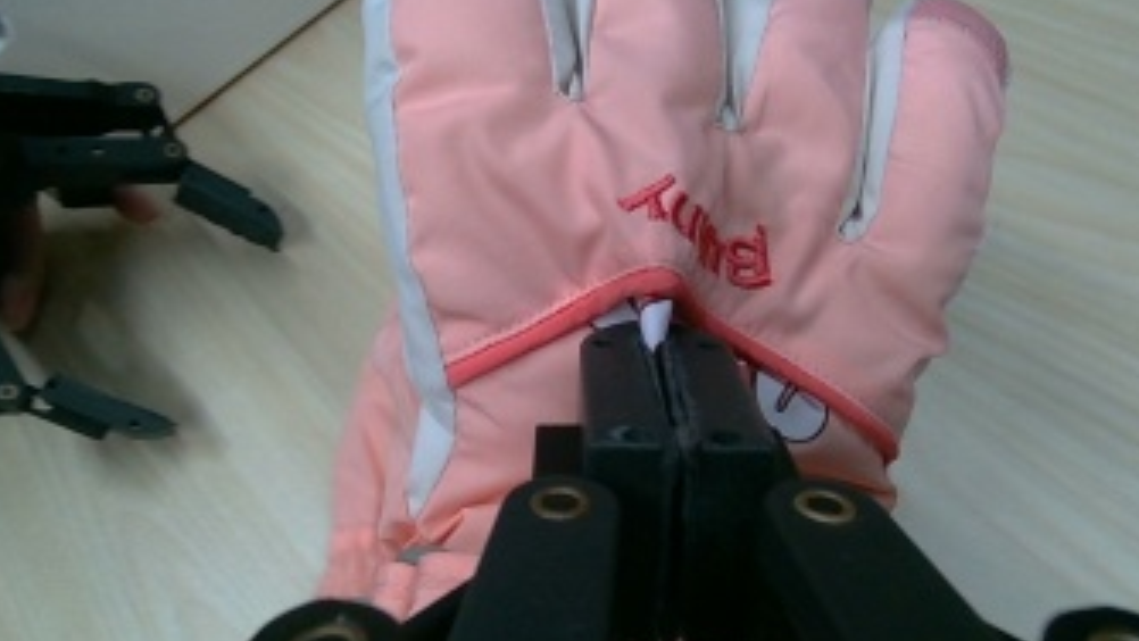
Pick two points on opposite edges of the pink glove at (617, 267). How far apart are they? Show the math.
Actual span: about 9.3 cm
Endpoints: (390, 251), (952, 291)
Apparent span = sqrt((952 - 390)^2 + (291 - 251)^2) = 563 px
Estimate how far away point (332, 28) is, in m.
0.35
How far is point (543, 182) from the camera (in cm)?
10.7
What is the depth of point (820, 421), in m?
0.12
